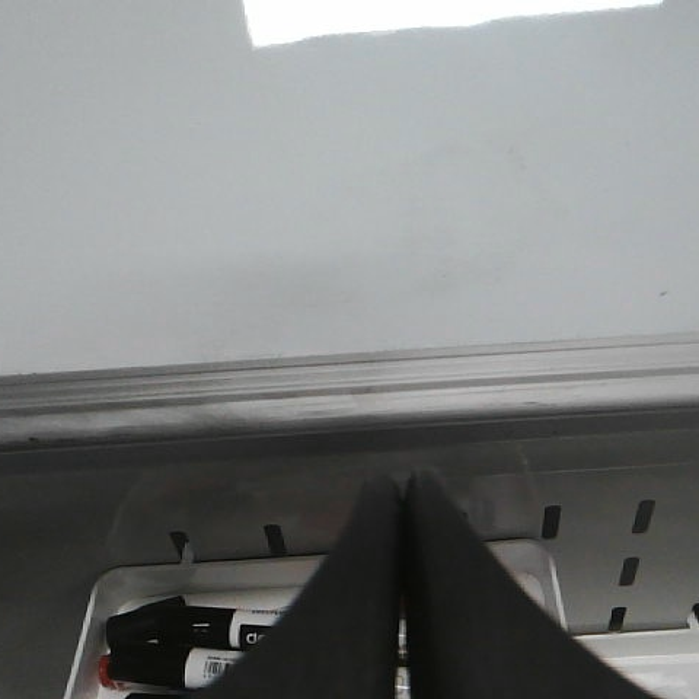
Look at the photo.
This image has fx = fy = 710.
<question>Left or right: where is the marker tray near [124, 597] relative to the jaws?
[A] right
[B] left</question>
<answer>[B] left</answer>
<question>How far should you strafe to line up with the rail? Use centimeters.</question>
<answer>left: 0.1 cm</answer>
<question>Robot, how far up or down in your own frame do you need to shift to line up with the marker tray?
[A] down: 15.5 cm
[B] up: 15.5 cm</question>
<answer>[A] down: 15.5 cm</answer>
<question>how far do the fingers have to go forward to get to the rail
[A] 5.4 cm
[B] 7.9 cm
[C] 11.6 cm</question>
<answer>[B] 7.9 cm</answer>
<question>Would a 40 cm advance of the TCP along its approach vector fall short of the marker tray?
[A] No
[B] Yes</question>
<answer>[A] No</answer>
